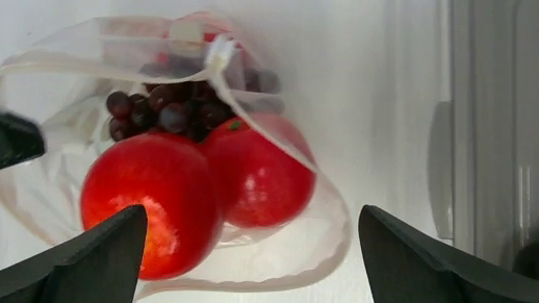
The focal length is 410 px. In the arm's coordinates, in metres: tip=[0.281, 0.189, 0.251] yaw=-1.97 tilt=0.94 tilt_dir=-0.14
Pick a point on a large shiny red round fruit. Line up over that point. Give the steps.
Large shiny red round fruit: at (155, 171)
Spot straight below the gripper: (341, 188)
Gap right in the image ~ -0.059 m
Gap up in the image ~ 0.016 m
Image right, in the arm's axes = (cos(yaw), sin(yaw)) = (cos(-1.97), sin(-1.97)) = (-0.389, -0.921)
Image up, in the arm's axes = (-sin(yaw), cos(yaw)) = (0.921, -0.389)
Move = gap right * image right + gap up * image up = -0.059 * (-0.389, -0.921) + 0.016 * (0.921, -0.389) = (0.038, 0.048) m
Target = tip + move = (0.281, 0.189) + (0.038, 0.048) = (0.319, 0.237) m
Length of the move = sqrt(0.038**2 + 0.048**2) = 0.061 m
Lined up to begin with (within 0.02 m)? 0.061 >= 0.02, so no
